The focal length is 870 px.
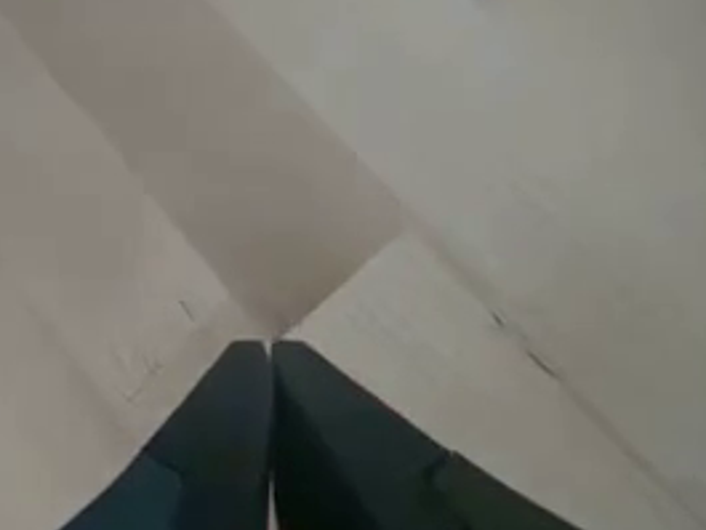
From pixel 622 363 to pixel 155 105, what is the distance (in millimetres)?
133

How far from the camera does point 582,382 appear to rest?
20.6 centimetres

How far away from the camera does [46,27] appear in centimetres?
24.2

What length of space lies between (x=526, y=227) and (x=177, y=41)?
4.11 inches

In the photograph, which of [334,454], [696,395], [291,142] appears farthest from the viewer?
[291,142]

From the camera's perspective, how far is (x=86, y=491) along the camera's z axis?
228mm

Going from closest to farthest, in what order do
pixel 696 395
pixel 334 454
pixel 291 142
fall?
pixel 334 454, pixel 696 395, pixel 291 142

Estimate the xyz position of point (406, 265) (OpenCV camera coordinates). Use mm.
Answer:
(12, 0, 216)

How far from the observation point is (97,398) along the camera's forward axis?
23.0 centimetres

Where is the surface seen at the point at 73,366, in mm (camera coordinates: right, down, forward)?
(-78, 28, 232)

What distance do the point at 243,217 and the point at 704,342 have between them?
10.8cm

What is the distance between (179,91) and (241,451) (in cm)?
17.5

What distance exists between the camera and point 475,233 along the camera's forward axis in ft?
0.699

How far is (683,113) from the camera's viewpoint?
206 mm

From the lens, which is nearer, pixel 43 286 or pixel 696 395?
pixel 696 395

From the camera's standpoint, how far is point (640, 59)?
0.209m

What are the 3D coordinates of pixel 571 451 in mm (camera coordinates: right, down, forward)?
(46, 41, 205)

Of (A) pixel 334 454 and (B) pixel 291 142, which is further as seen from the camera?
(B) pixel 291 142

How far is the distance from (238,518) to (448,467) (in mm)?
20

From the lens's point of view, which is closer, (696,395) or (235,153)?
(696,395)

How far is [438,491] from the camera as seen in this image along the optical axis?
70 millimetres

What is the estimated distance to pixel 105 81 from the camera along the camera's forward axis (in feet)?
0.778
